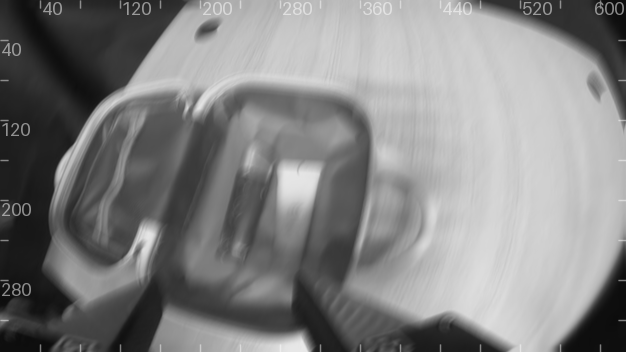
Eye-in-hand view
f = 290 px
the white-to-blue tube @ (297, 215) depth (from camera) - 0.298 m.
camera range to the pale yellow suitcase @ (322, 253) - 0.287 m.
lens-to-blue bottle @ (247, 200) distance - 0.312 m.
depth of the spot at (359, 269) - 0.307 m.
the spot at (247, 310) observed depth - 0.272 m.
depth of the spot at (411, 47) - 0.406 m.
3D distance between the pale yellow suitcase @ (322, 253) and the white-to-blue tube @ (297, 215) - 0.053 m.
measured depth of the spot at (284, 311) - 0.272 m.
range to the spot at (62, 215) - 0.299 m.
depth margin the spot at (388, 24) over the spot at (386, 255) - 0.120 m.
